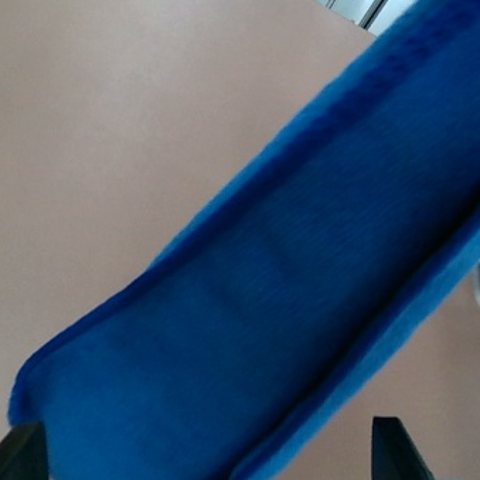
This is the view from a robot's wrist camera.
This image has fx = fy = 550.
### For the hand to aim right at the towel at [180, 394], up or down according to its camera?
up

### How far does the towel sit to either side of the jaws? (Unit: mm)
left by 9 mm

